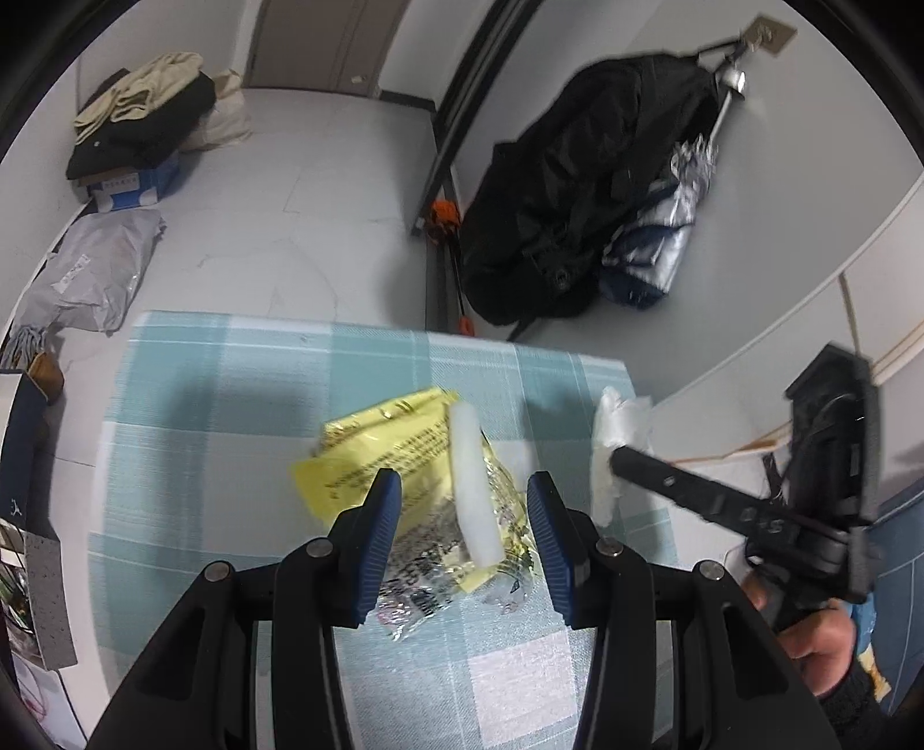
> Verify: width of the white foam stick near 471,485 > 10 millimeters?
(A) No
(B) Yes
B
> Between the silver-blue bag near 659,243 and the tissue near 613,439, what's closest to the camera?
(A) the tissue
(B) the silver-blue bag
A
> From the camera's point of view, which is nearer: the white foam stick near 471,485 or the black jacket near 578,191?
(A) the black jacket
(B) the white foam stick
B
> Depth reading at the teal checked tablecloth near 231,404?
(A) 183 millimeters
(B) 400 millimeters
A
